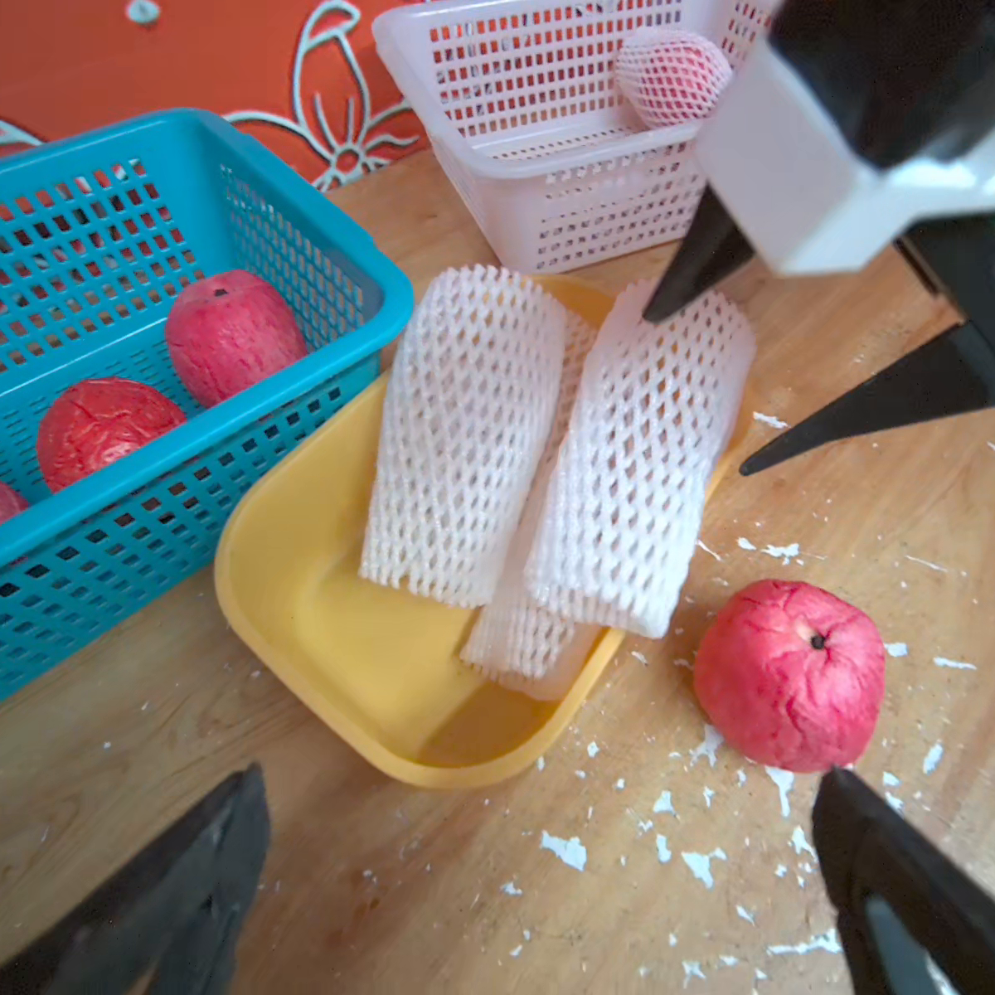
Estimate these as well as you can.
| tool tip to the yellow tray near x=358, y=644 along axis | 5.6 in. |
| the yellow tray side-to-side offset from the jaws | Left: 3.4 in. |
